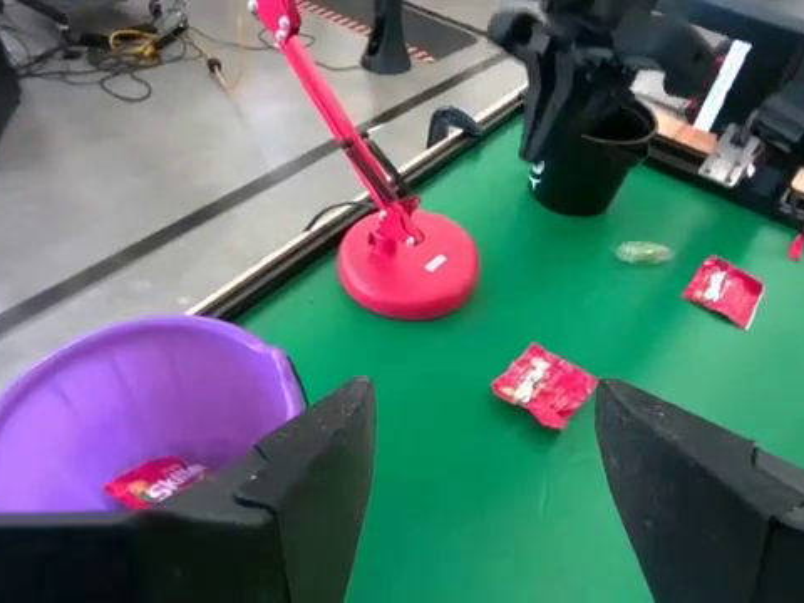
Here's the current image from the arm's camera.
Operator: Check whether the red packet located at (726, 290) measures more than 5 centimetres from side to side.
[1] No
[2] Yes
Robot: [2]
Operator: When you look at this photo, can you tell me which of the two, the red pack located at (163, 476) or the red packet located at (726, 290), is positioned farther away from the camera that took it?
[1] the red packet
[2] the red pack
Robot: [1]
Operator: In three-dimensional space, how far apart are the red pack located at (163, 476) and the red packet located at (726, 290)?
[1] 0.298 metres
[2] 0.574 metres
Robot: [2]
